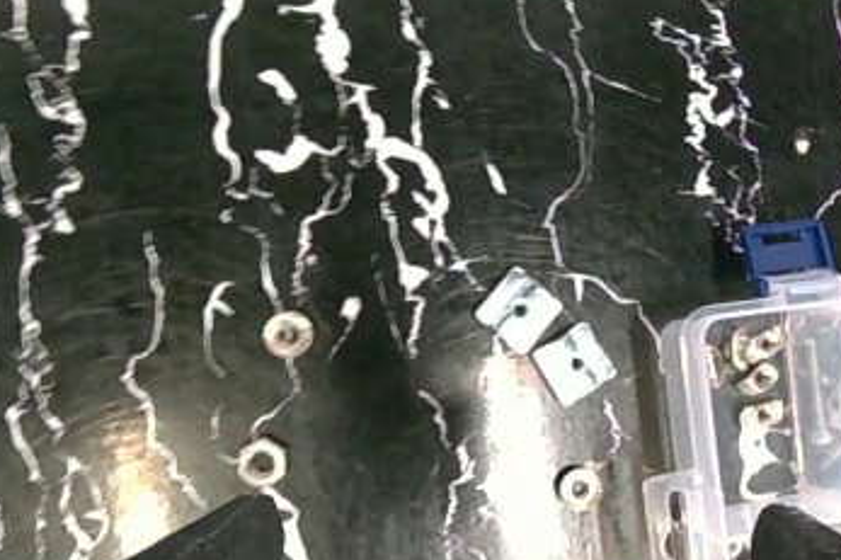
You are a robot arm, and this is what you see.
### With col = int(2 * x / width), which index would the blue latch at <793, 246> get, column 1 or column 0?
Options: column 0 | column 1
column 1

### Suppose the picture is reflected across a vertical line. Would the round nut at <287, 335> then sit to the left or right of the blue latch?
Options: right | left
right

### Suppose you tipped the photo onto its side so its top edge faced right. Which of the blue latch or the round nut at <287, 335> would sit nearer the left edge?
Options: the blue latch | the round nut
the round nut

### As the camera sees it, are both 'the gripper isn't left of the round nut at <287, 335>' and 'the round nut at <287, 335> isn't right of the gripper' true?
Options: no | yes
yes

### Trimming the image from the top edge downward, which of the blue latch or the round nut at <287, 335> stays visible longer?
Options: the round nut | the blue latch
the round nut

